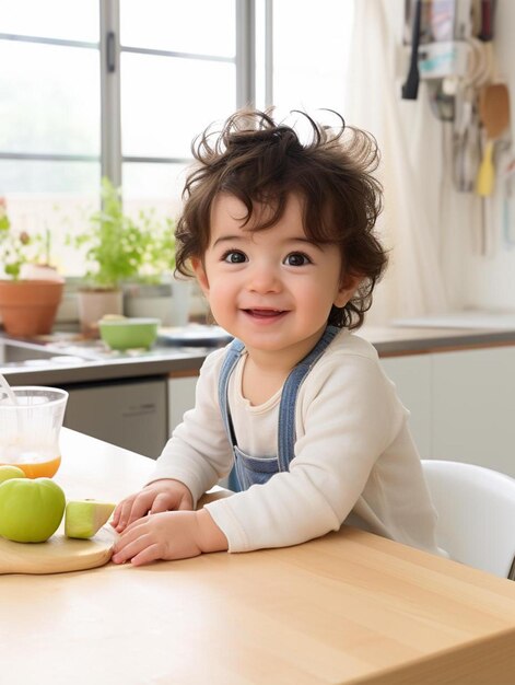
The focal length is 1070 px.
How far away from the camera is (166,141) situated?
10.9ft

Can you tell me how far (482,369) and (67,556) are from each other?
2.18 m

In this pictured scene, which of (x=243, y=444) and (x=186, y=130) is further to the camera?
(x=186, y=130)

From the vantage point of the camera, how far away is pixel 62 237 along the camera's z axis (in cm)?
316

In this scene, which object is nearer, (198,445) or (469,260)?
(198,445)

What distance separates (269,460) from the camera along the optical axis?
1190 millimetres

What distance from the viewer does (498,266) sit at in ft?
11.9

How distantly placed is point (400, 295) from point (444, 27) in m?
0.87

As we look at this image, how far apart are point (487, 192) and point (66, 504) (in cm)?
281

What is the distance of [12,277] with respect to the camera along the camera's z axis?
297cm

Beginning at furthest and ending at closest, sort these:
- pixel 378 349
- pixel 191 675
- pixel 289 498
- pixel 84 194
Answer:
pixel 84 194
pixel 378 349
pixel 289 498
pixel 191 675

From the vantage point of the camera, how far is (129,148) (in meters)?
3.26

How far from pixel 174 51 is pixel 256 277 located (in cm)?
237

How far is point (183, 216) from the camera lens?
1.21m

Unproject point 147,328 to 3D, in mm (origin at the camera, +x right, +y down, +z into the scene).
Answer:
(-281, -35, 2715)

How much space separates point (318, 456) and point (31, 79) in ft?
7.50

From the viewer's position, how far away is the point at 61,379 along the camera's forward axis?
220cm

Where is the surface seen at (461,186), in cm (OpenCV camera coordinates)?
(69, -53, 361)

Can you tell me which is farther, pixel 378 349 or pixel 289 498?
pixel 378 349

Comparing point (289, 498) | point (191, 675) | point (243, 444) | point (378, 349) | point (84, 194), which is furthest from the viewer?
point (84, 194)

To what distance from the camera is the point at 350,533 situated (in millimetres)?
1055

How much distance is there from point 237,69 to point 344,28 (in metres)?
0.37

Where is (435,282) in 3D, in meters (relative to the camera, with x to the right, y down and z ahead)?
(0.58, -0.19, 3.48)
